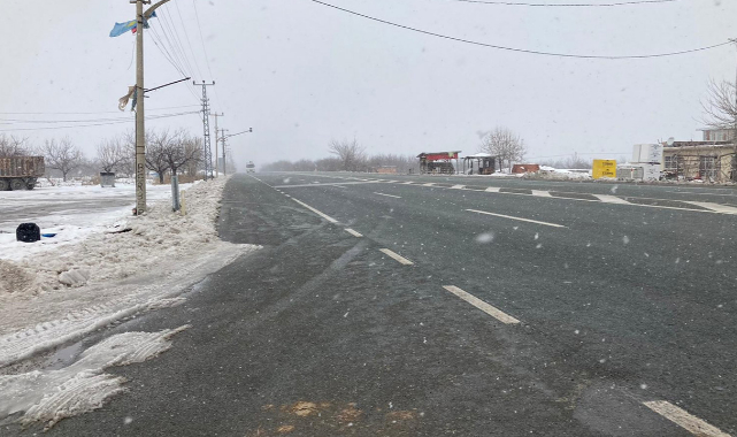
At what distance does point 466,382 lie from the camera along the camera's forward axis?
2.76 m

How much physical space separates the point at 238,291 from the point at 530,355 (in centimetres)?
329

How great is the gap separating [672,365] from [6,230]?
13.3 m

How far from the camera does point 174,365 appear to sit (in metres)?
3.19

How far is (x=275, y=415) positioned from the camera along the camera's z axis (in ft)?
8.13

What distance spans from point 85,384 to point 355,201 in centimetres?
1362

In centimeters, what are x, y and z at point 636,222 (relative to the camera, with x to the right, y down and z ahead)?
(515, 8, 896)

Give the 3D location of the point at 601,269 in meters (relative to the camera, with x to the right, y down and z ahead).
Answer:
(2.71, 0.59, 5.40)

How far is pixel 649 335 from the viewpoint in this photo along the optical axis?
3373mm

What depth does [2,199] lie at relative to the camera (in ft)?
79.7

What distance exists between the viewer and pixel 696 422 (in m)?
2.24

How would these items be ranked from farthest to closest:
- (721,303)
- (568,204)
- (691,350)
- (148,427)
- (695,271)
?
(568,204), (695,271), (721,303), (691,350), (148,427)

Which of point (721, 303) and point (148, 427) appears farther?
point (721, 303)

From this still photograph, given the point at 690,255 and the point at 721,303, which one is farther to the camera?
the point at 690,255

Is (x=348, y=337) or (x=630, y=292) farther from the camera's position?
(x=630, y=292)

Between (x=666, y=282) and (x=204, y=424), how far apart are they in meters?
4.56

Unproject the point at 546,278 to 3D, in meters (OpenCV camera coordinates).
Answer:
(1.94, 0.66, 5.07)

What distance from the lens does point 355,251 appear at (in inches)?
288

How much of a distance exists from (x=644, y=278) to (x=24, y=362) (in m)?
5.64

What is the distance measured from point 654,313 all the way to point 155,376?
3.84m

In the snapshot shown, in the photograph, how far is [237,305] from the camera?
182 inches

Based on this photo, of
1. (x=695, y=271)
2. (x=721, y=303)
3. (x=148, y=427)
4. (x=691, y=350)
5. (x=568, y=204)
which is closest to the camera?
(x=148, y=427)

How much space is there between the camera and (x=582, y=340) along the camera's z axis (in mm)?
3311
